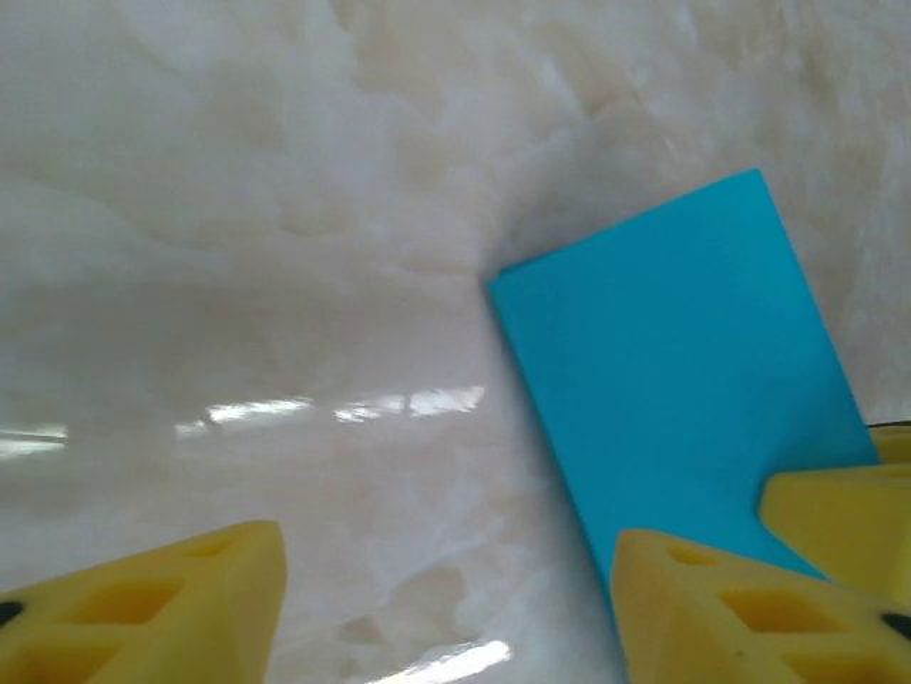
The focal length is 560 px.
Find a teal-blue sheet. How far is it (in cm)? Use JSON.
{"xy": [669, 338], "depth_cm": 15.0}
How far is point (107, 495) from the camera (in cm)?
12.9
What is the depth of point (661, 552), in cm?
7.9
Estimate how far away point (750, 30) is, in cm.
26.0
